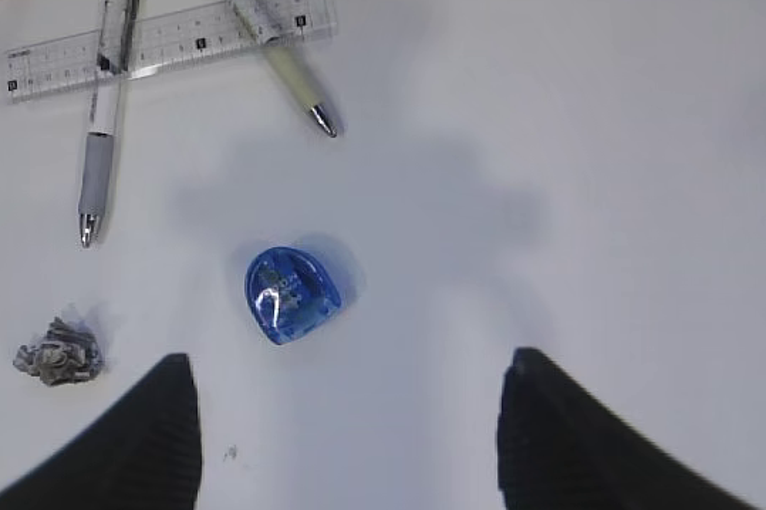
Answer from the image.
<question>width of the blue pencil sharpener near (289, 290)? Answer in centimeters. Number only.</question>
<answer>3.8</answer>
<question>Depth of the blue pencil sharpener near (289, 290) from the viewer? Answer in centimeters. Number only.</question>
<answer>30.5</answer>
